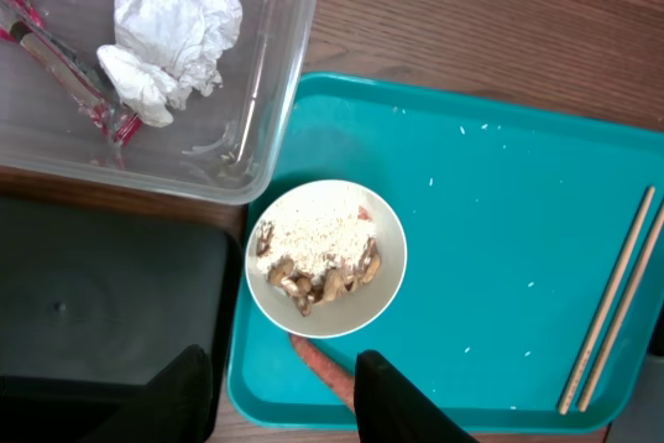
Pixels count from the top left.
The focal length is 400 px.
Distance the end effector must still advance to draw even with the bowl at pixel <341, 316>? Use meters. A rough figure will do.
~0.18 meters
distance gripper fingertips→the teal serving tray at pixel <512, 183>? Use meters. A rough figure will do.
~0.33 meters
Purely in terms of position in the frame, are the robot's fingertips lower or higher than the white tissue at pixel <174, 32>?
Lower
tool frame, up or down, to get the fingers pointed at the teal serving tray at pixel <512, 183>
Down
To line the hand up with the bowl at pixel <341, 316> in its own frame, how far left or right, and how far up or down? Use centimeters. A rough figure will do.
4 centimeters to the right, 13 centimeters down
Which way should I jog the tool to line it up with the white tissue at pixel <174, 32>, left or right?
Left
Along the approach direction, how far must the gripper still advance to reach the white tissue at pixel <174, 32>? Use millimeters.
~207 millimeters
